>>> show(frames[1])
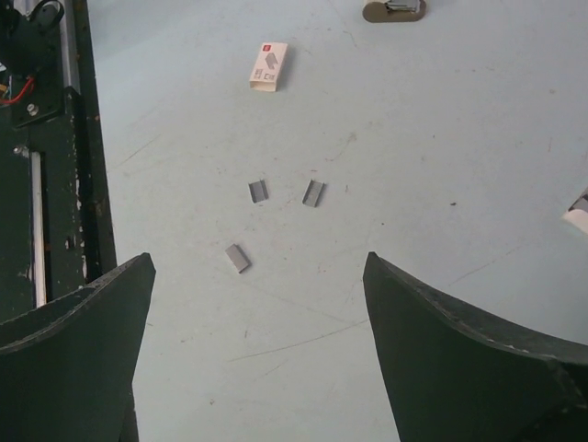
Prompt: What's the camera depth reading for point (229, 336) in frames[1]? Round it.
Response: 0.35 m.

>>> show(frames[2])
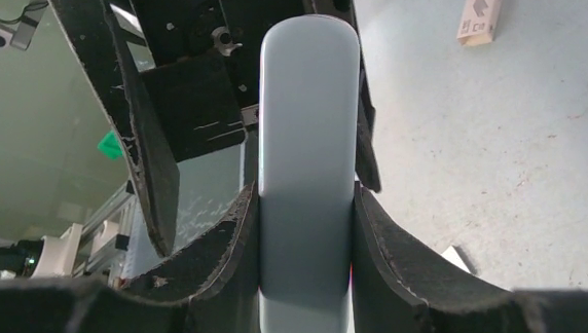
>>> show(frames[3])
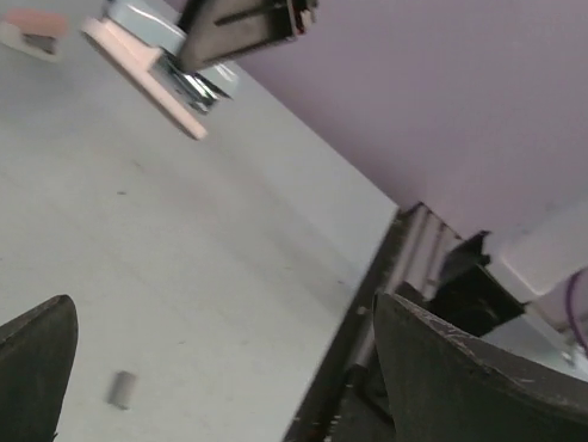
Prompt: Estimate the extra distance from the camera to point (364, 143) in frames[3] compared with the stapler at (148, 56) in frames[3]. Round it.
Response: 0.51 m.

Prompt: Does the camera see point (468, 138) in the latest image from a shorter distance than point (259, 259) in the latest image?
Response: No.

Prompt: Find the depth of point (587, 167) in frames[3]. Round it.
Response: 0.74 m.

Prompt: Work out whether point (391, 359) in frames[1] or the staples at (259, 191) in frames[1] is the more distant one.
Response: The staples at (259, 191) in frames[1].

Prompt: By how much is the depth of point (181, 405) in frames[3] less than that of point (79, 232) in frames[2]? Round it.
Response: 0.74 m.

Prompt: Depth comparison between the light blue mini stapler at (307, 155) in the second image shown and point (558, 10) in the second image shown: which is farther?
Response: Point (558, 10) in the second image shown.

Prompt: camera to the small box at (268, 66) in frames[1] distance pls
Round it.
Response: 0.43 m.

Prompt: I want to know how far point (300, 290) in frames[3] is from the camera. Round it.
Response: 0.54 m.

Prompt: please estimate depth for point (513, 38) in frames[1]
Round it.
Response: 0.42 m.

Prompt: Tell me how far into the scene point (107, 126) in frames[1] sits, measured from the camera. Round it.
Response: 0.45 m.

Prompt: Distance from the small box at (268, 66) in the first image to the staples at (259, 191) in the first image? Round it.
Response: 0.14 m.

